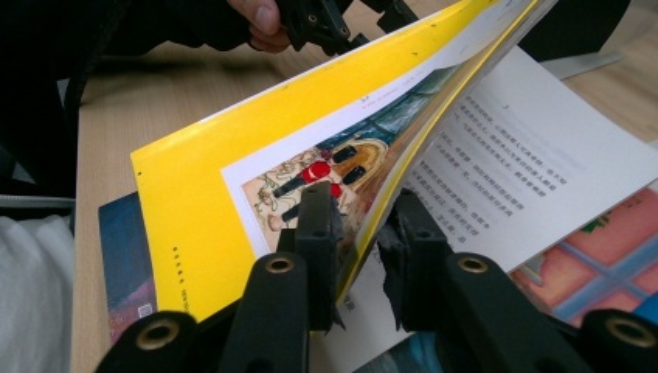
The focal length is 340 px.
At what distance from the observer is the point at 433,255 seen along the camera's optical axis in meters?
0.074

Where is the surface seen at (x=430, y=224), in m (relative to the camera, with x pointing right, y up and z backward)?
(0.024, -0.009, -0.080)

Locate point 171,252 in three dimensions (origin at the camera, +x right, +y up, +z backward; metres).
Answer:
(-0.060, -0.025, -0.128)

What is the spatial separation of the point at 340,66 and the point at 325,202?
0.118 metres

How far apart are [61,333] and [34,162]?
1.007 ft

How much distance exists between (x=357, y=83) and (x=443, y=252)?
0.405 feet

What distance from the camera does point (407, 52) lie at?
0.614ft

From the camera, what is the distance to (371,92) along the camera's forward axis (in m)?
0.171

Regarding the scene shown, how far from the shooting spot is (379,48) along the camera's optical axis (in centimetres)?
19.2

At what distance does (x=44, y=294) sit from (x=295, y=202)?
0.657 ft

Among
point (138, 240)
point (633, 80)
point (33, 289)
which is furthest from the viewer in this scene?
point (633, 80)

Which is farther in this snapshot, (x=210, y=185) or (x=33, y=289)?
(x=33, y=289)

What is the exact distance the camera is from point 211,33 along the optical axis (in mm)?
279

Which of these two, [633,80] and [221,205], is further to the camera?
[633,80]

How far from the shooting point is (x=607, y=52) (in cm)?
32.6

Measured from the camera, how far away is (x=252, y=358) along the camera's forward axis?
4.7 cm

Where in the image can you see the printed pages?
[526,156]

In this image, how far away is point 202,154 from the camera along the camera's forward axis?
167mm
